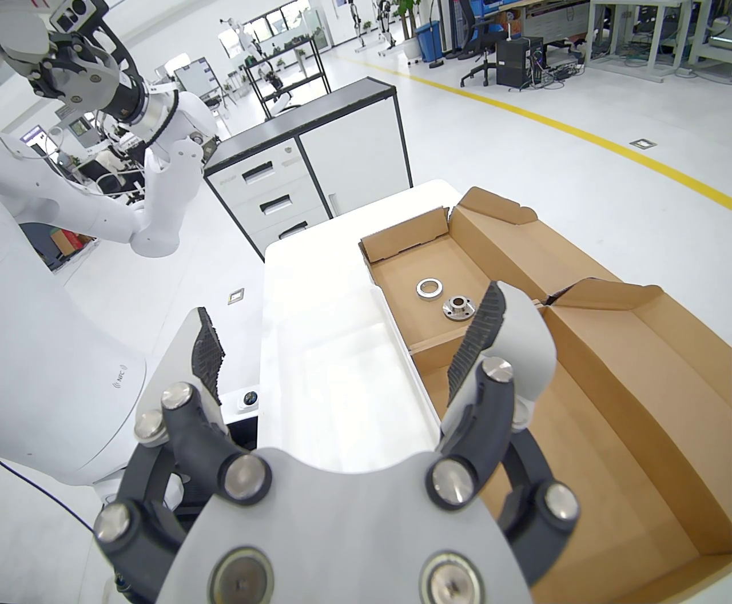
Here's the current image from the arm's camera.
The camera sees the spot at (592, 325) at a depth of 0.372m.
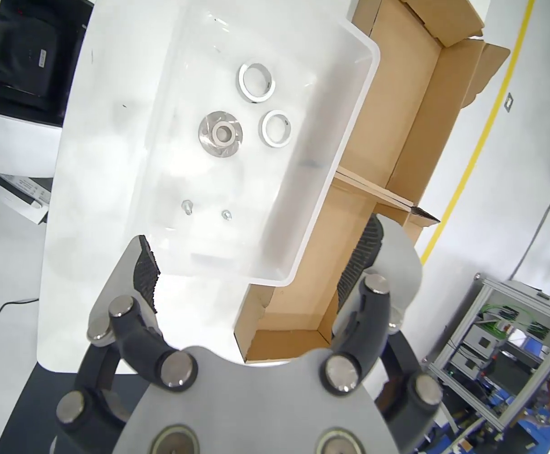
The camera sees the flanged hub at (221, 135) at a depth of 0.263m.
